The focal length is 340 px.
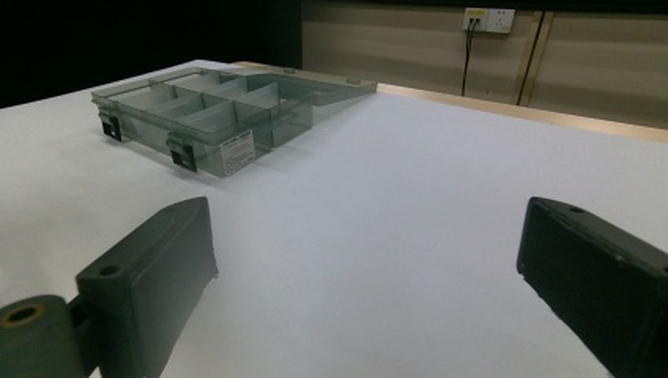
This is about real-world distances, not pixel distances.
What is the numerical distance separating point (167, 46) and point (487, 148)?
0.958 meters

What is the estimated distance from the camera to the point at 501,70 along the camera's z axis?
133.0 cm

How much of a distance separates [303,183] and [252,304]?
11.8 centimetres

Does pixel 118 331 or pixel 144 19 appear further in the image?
pixel 144 19

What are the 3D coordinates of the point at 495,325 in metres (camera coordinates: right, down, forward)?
(0.078, 0.066, 0.163)

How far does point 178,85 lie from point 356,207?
10.25 inches

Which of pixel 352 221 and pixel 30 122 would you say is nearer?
pixel 352 221

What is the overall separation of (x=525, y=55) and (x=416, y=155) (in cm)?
124.5

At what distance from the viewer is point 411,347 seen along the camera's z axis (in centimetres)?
15.5

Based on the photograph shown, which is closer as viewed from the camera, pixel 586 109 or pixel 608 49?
pixel 608 49

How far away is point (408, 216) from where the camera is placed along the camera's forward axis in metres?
0.235

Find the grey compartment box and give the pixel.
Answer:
(207, 103)

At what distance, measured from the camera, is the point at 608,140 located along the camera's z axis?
321 mm

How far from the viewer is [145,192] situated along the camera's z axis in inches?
10.52

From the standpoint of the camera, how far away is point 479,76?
4.526ft

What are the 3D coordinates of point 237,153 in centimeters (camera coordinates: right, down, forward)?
(-7.9, -2.9, 28.2)

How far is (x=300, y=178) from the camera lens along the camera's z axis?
0.280m

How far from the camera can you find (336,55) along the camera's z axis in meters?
1.672
